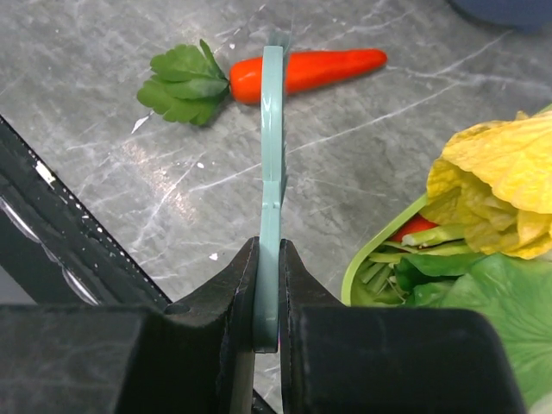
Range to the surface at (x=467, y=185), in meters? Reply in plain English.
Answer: Measured from the camera, the surface at (x=467, y=185) is 0.288 meters away.
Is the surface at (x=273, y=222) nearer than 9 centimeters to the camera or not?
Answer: no
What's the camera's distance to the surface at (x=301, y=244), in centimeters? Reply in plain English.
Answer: The distance from the camera to the surface at (x=301, y=244) is 39.0 centimeters.
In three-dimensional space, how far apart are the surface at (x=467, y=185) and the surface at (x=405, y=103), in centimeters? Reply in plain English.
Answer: Taking depth into account, the surface at (x=467, y=185) and the surface at (x=405, y=103) are 13.9 centimeters apart.
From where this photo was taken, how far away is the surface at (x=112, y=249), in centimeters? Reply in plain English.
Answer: In this image, the depth of the surface at (x=112, y=249) is roughly 39.6 centimeters.
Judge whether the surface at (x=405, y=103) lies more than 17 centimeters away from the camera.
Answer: yes
